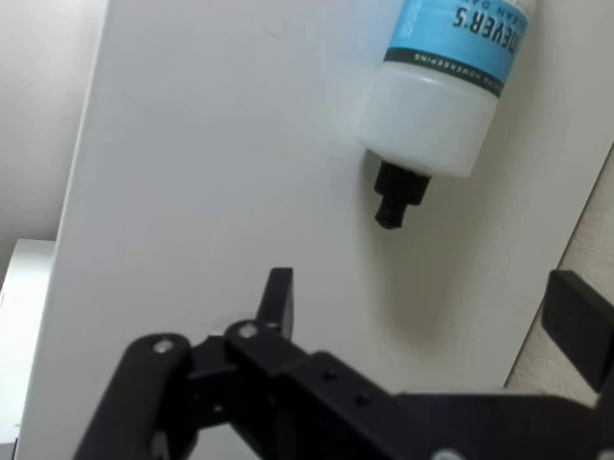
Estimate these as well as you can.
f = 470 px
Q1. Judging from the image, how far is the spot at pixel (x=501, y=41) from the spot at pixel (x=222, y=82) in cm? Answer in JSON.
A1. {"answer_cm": 13}

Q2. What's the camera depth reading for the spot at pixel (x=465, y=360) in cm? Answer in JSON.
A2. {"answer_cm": 36}

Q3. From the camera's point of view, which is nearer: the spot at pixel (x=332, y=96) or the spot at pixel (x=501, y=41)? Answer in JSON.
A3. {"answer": "spot at pixel (x=501, y=41)"}

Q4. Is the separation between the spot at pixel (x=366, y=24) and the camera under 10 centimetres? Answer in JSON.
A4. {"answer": false}

